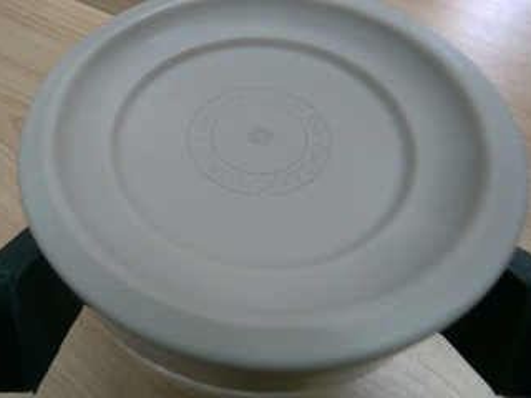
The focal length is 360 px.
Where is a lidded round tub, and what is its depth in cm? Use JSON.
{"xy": [272, 176], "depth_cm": 7.6}
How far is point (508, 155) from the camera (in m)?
0.070
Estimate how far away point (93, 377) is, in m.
0.120
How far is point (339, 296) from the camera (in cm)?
6.0
